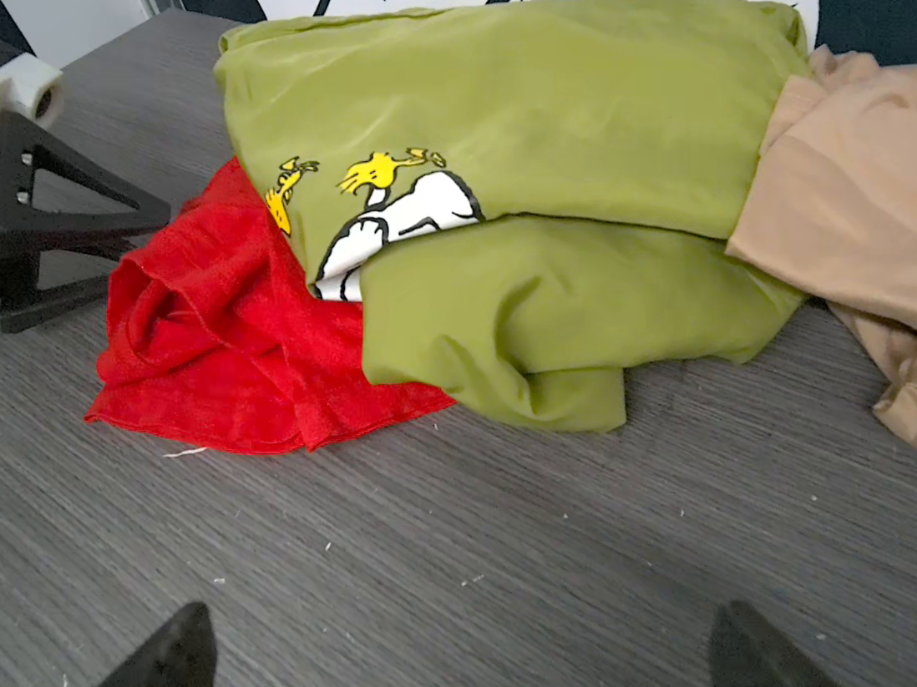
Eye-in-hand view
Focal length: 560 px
Were the photo reflected across its vertical midline, where would the red cloth at pixel x=228, y=367 end up, left or right? Return JSON. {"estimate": "right"}
Should the operator aim the camera further left or right to frame the beige cloth at pixel x=913, y=172 in the middle? Return JSON. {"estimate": "right"}
